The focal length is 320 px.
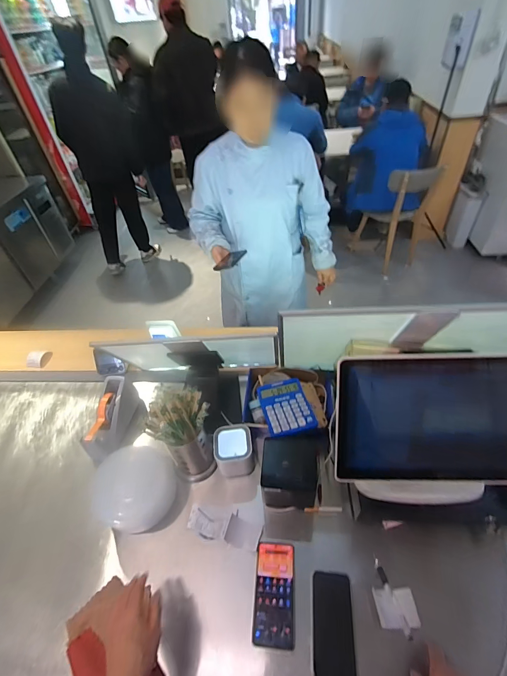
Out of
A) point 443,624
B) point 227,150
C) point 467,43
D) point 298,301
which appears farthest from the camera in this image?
point 467,43

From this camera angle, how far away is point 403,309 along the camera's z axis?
1.956 ft

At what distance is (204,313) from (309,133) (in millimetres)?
1479

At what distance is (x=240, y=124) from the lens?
1017 mm

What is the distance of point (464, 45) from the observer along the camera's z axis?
1.922m

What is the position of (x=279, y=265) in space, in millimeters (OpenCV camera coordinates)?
(105, -292, 1312)

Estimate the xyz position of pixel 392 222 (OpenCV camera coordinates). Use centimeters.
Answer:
(97.0, -80.6, 225.9)

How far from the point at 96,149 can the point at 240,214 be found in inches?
72.00

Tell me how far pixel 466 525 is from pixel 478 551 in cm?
5.3

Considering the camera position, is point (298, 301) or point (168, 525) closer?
point (168, 525)

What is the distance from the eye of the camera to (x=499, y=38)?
75.13 inches

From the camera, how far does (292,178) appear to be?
3.725 ft

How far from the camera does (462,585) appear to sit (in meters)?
0.728

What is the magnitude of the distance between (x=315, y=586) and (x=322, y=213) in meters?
1.169

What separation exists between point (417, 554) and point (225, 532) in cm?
49.2

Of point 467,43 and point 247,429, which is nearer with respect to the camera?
point 247,429

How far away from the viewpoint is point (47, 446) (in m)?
0.924

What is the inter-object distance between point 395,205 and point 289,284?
1.288 meters

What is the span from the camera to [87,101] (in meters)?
2.130

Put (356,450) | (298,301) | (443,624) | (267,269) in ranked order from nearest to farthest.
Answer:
1. (356,450)
2. (443,624)
3. (267,269)
4. (298,301)

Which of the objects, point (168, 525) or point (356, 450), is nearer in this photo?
point (356, 450)

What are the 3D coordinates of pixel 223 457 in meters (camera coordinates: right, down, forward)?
(-0.069, 0.278, 0.757)

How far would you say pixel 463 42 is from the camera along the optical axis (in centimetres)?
191.9
